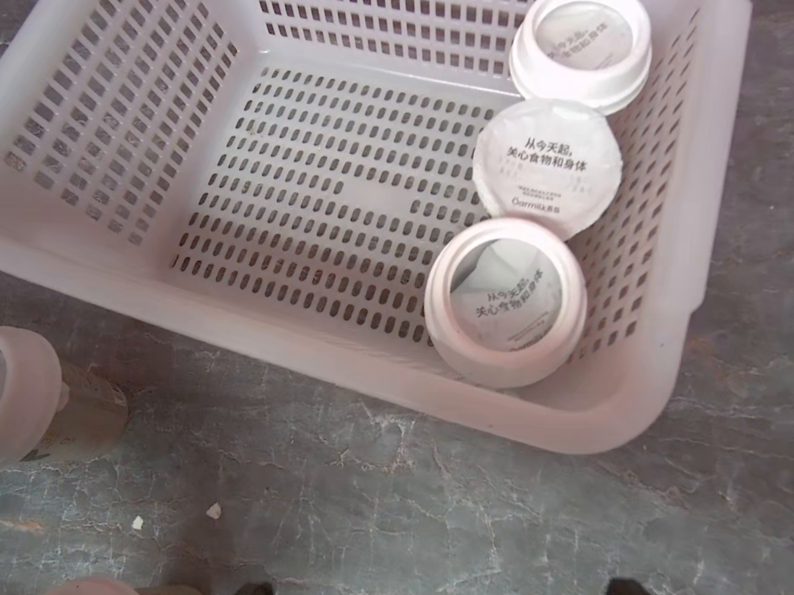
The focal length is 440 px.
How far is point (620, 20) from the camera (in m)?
0.23
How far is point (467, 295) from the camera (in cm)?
20.8
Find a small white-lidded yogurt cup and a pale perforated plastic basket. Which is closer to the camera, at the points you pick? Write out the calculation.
Small white-lidded yogurt cup: at (582, 35), depth ≈ 23.8 cm
Pale perforated plastic basket: at (206, 164), depth ≈ 32.7 cm
Depths: 23.8 < 32.7
Closer to the camera: small white-lidded yogurt cup
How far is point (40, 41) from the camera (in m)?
0.24
